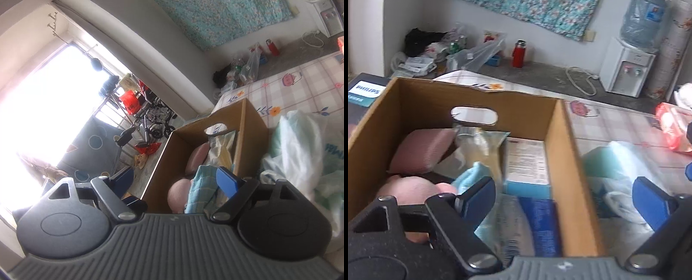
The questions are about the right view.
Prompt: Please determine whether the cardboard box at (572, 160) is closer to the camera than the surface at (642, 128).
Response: yes

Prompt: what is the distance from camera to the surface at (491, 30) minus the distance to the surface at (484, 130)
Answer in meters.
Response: approx. 1.392 meters

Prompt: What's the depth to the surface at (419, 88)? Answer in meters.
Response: approx. 0.441 meters

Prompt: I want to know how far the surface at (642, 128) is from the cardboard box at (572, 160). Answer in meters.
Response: approx. 0.397 meters

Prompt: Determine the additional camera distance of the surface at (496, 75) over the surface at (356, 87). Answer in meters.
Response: approx. 1.098 meters

